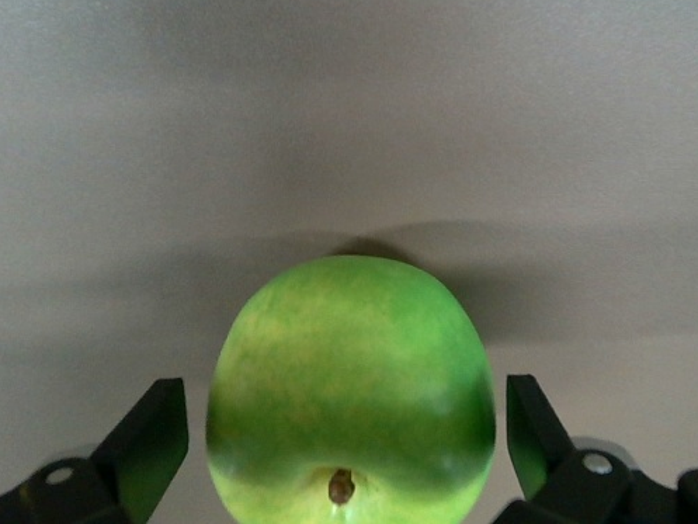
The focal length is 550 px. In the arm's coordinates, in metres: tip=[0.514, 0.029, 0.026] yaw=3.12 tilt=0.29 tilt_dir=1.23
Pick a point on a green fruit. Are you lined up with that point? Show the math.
Green fruit: pixel (351, 391)
Where the gripper would land: (346, 386)
Offset right in the picture: about 0.006 m
Offset up in the picture: about 0.024 m
Picture right, in the arm's axes = (cos(yaw), sin(yaw)) = (cos(3.12), sin(3.12)) = (-1.000, 0.022)
Picture up, in the arm's axes = (-sin(yaw), cos(yaw)) = (-0.022, -1.000)
Move = offset right * picture right + offset up * picture up = 0.006 * (-1.000, 0.022) + 0.024 * (-0.022, -1.000) = (-0.007, -0.024) m
Target = tip + move = (0.514, 0.029) + (-0.007, -0.024) = (0.507, 0.005) m
Length of the move = sqrt((-0.007)^2 + (-0.024)^2) = 0.025 m
Lined up (within 0.02 m)? 0.025 >= 0.02, so no
